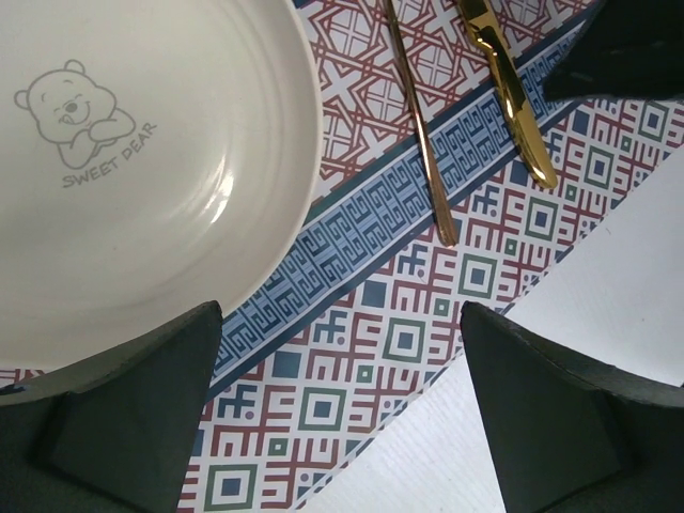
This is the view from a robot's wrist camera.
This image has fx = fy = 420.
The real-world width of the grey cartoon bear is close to 0.032 metres.
